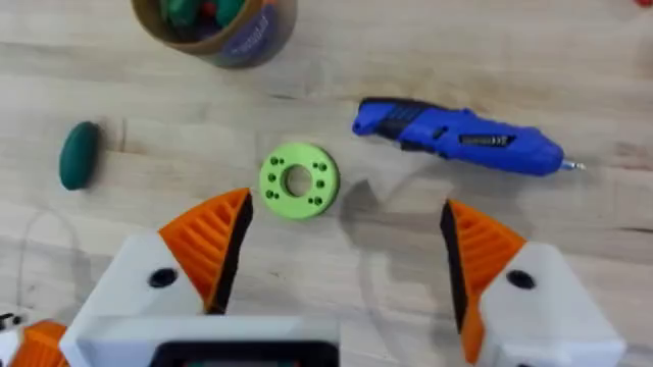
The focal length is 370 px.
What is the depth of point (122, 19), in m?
0.504
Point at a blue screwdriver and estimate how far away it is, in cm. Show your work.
Location: (432, 128)
Opposite edges: (358, 113), (563, 156)
Size in pixels = sqrt((563 - 358)**2 + (156 - 113)**2) = 209 px
Real size ~ 19.8 cm
Distance from the camera = focal length * real size / size in pixels = 370 * 19.8 / 209 = 35.1 cm
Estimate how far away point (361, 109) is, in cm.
39.4
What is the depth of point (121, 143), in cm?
49.5
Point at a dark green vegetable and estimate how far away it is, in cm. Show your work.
Location: (78, 159)
Opposite edges: (74, 189), (83, 122)
Size in pixels = sqrt((83 - 74)**2 + (189 - 122)**2) = 68 px
Real size ~ 8.7 cm
Distance from the camera = focal length * real size / size in pixels = 370 * 8.7 / 68 = 47.3 cm
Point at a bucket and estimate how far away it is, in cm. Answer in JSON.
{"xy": [235, 47], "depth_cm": 39.3}
